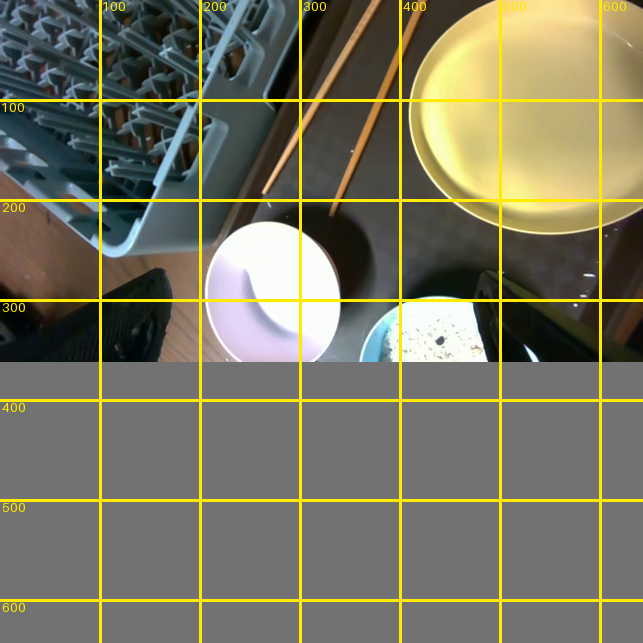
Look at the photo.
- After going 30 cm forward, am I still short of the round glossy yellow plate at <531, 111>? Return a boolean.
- False
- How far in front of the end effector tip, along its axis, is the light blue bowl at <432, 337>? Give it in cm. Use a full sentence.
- The fingertips would draw level with the light blue bowl at <432, 337> after a forward move of 11 cm.
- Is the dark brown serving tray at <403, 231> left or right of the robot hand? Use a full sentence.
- For alignment with the dark brown serving tray at <403, 231>, the direction of travel is right.
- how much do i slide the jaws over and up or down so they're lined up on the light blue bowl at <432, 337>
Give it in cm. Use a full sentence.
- To aim the arm at the light blue bowl at <432, 337>, jog it 9 cm to the right and 15 cm down.
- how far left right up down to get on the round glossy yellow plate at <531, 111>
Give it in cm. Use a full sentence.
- Along its own axes, the gripper should go toward the round glossy yellow plate at <531, 111> by 17 cm to the right and 1 cm up.
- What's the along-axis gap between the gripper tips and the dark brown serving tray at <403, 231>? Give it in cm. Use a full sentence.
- Measured along the approach axis, the fingertips are short of the dark brown serving tray at <403, 231> by 16 cm.
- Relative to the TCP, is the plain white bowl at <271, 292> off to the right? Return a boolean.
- False
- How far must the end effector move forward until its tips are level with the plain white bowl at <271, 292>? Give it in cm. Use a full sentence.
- Along the tool axis, the plain white bowl at <271, 292> sits beyond the tool tip by 16 cm.
